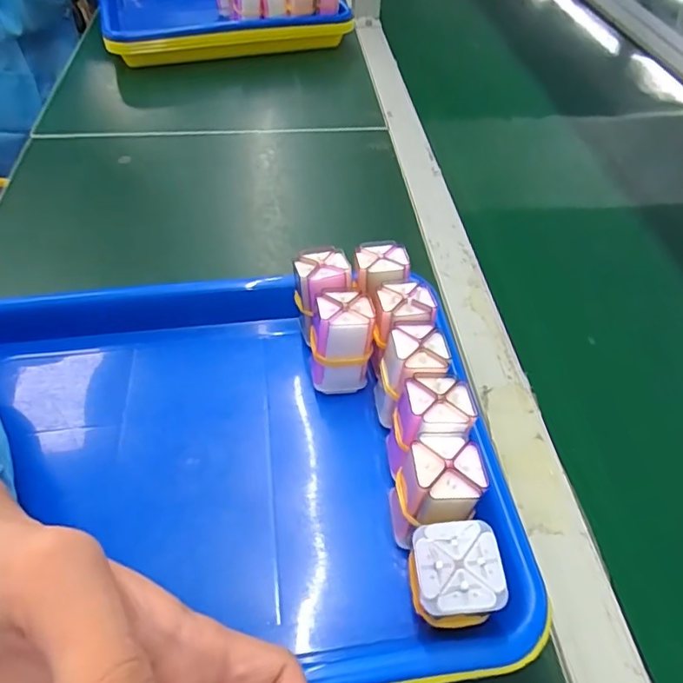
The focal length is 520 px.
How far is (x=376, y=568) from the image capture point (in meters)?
0.260

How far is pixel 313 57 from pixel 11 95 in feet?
1.944

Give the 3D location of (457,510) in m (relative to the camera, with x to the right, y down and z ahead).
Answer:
(0.050, 0.073, 0.224)

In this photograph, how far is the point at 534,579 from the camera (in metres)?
0.236

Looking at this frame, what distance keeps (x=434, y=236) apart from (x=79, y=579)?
0.412m

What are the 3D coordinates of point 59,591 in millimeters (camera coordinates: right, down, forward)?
(-69, 61, 127)

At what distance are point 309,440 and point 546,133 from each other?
0.502 m

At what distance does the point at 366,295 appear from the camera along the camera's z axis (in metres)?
0.313

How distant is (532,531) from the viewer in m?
0.309

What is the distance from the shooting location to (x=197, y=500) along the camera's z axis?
0.288 m

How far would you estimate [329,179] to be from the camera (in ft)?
1.789

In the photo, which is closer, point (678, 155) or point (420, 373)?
point (420, 373)

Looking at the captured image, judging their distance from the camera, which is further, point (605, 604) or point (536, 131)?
point (536, 131)

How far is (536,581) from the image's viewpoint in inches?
9.31

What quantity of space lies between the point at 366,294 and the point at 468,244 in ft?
0.664

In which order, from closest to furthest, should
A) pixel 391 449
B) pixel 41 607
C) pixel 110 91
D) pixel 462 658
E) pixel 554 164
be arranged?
pixel 41 607 < pixel 462 658 < pixel 391 449 < pixel 554 164 < pixel 110 91

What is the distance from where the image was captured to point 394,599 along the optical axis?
9.91 inches

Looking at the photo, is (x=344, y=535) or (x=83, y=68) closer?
(x=344, y=535)

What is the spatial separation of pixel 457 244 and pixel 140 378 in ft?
0.973

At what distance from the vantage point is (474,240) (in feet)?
1.632

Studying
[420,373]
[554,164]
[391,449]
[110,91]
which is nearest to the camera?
[420,373]

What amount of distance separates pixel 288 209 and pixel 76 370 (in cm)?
25.4

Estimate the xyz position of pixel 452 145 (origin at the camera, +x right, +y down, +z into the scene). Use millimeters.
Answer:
(129, -228, 601)
